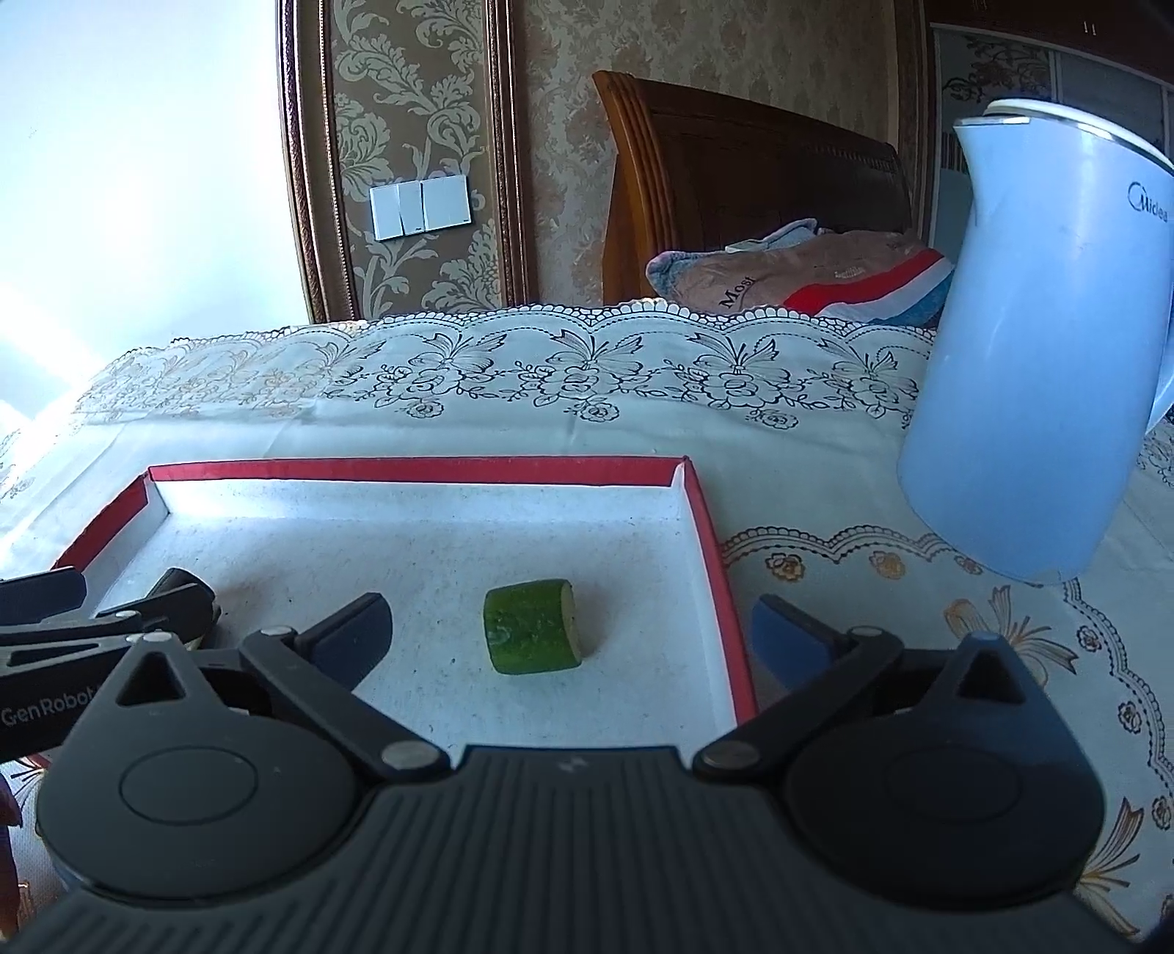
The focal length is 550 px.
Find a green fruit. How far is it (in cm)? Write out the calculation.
Pixel: (532, 634)
Edge pixels: (485, 634), (575, 621)
Size in pixels = √((575 - 485)² + (634 - 621)²) = 91 px
Real size ≈ 3.1 cm
Depth = focal length · real size / size in pixels = 550 · 3.1 / 91 = 18.7 cm
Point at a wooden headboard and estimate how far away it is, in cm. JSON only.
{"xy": [711, 170], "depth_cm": 110.1}
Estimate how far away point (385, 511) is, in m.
0.264
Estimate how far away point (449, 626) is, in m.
0.210
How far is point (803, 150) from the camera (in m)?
1.341
